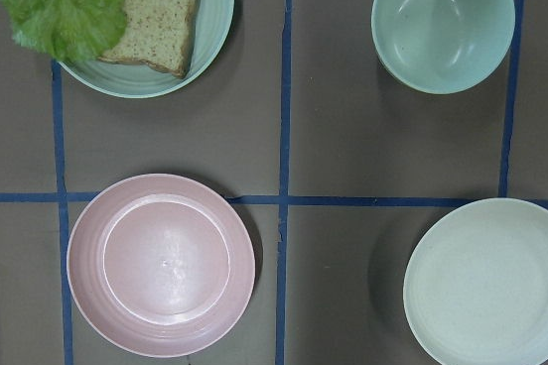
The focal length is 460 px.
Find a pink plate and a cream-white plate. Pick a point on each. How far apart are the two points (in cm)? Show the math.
Pink plate: at (160, 264), depth ≈ 51.3 cm
Cream-white plate: at (494, 288), depth ≈ 51.6 cm
Difference in the image plane ≈ 37.5 cm
Depth difference = 51.6 - 51.3 = 0.3 cm
Total distance = sqrt(difference in the image plane^2 + depth difference^2) = sqrt(37.5^2 + 0.3^2) = 37.5 cm
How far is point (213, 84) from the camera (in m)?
0.491
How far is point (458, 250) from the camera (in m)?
0.509
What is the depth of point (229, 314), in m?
0.510
